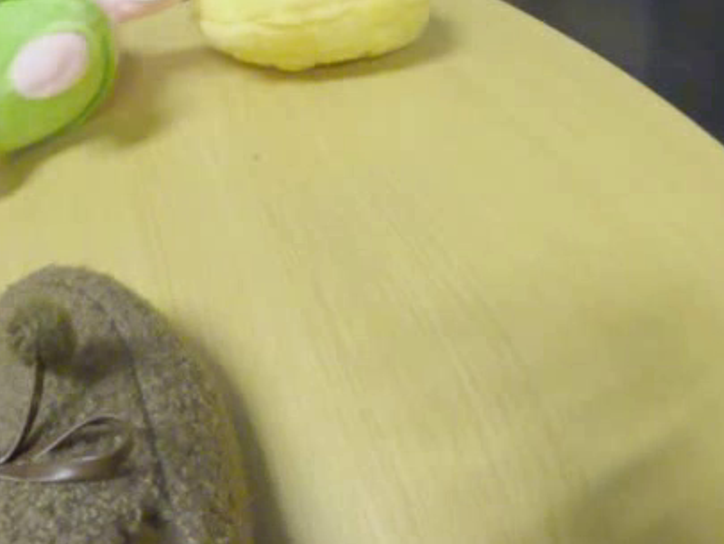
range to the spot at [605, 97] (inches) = 13.7
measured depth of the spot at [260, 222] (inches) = 10.9
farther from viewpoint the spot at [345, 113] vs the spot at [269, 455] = spot at [345, 113]
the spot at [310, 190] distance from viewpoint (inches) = 11.5
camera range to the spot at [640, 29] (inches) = 29.5
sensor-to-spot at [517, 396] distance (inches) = 7.9
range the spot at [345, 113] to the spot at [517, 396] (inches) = 8.6
